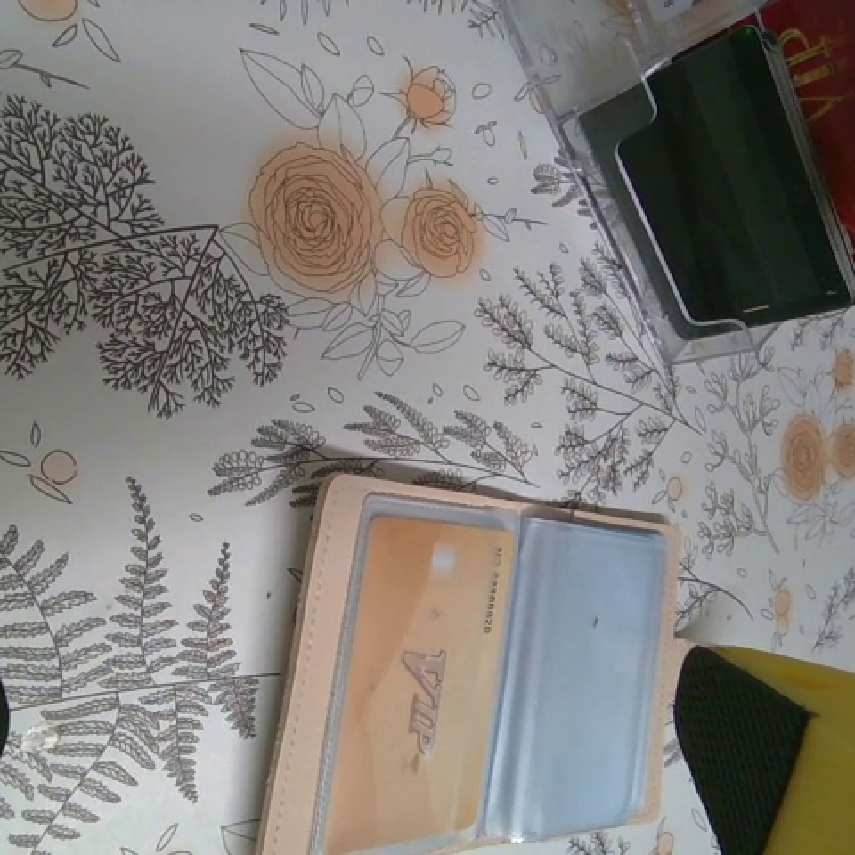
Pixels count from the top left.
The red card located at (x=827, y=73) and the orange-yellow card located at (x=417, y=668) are 206 mm apart.
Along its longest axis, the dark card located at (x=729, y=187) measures 93 mm.
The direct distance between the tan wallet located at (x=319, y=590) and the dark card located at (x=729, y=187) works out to 179 mm.
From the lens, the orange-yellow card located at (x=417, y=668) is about 187 mm away.
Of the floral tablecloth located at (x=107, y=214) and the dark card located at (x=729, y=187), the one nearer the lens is the floral tablecloth.
